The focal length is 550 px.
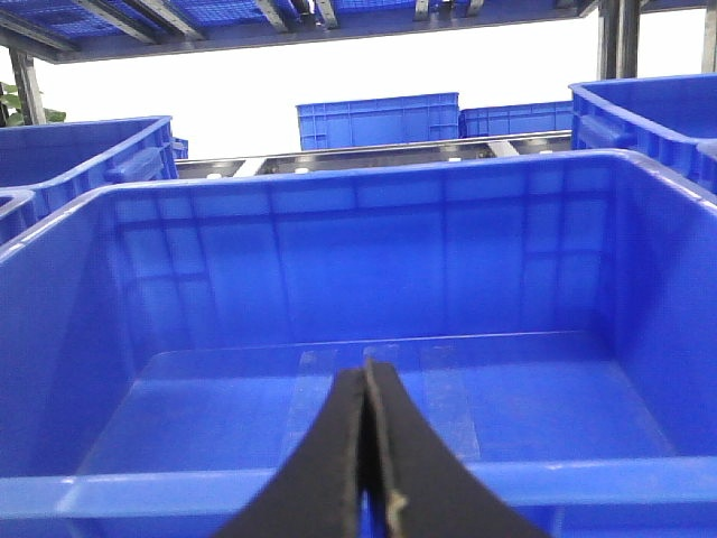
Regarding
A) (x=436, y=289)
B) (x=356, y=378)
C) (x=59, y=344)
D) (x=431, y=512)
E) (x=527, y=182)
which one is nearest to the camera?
(x=431, y=512)

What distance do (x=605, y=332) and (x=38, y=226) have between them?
1.444ft

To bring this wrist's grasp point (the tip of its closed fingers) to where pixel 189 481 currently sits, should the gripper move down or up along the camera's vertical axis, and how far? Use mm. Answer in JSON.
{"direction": "down", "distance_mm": 35}

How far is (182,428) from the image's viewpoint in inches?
16.55

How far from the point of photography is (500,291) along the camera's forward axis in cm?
47.1

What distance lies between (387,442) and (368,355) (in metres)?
0.40

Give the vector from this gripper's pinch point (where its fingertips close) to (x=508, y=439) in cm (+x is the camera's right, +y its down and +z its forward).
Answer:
(10.3, 9.5, 26.8)

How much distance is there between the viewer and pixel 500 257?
458 millimetres

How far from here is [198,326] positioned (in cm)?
49.7

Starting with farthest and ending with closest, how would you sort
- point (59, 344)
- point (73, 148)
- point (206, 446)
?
point (73, 148)
point (206, 446)
point (59, 344)

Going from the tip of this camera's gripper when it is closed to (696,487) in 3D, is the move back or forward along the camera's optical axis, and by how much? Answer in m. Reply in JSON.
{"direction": "forward", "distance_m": 0.035}

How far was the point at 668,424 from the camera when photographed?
37.0 cm

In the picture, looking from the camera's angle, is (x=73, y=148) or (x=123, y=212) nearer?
(x=123, y=212)

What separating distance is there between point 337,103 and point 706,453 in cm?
129.1

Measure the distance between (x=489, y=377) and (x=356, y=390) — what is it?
36.5cm

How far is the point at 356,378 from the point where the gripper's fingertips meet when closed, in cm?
1.5

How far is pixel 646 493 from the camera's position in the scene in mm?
152

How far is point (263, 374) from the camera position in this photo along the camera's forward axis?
0.47 meters

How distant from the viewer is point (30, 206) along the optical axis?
17.62 inches

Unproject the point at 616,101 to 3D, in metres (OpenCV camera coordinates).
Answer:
(0.331, -0.196, 0.704)

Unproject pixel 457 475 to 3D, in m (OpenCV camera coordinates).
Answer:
(0.014, 0.029, 0.074)

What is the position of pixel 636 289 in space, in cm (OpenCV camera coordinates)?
(20.8, 2.5, 41.1)

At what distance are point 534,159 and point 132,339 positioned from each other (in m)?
0.36

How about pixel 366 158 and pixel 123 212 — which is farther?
pixel 366 158

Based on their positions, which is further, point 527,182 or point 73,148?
point 73,148

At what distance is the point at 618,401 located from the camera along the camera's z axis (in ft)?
1.33

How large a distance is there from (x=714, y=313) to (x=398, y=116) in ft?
4.06
